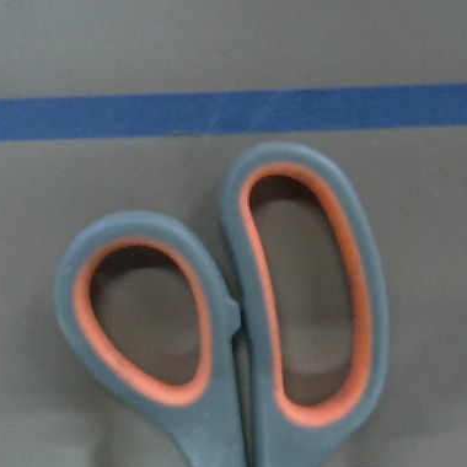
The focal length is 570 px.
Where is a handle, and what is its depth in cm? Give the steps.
Location: (296, 435)
Endpoints: (250, 358), (387, 342)
Size in pixels = sqrt((387 - 250)**2 + (358 - 342)**2) = 138 px
Actual size ~ 3.6 cm
Depth = focal length * actual size / size in pixels = 570 * 3.6 / 138 = 14.9 cm
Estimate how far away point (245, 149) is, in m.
0.142
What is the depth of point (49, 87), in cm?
14.0
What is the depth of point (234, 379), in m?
0.141
